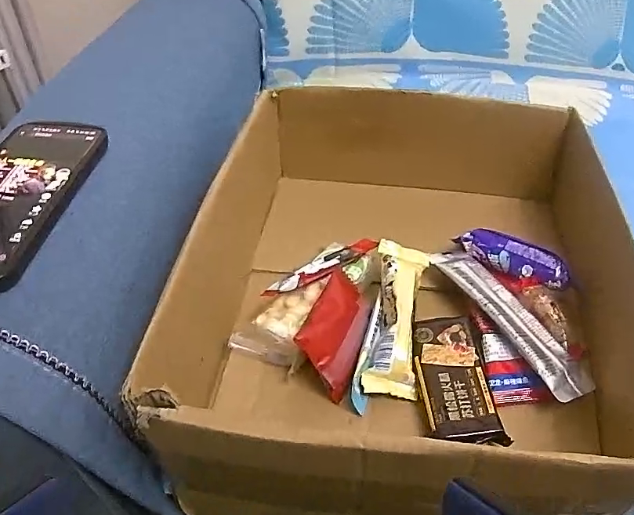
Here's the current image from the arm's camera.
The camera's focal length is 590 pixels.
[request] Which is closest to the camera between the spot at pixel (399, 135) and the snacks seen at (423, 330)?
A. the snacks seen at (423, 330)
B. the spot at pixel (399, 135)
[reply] A
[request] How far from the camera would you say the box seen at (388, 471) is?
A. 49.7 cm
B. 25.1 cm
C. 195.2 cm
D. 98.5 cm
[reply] B
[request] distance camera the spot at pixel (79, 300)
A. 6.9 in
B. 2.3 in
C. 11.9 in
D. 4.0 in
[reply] C
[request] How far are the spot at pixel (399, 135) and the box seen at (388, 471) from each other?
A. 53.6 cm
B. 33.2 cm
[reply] B
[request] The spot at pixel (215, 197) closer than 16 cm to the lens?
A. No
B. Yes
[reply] A
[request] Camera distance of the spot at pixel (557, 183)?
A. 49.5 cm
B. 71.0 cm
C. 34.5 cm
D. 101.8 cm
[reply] A
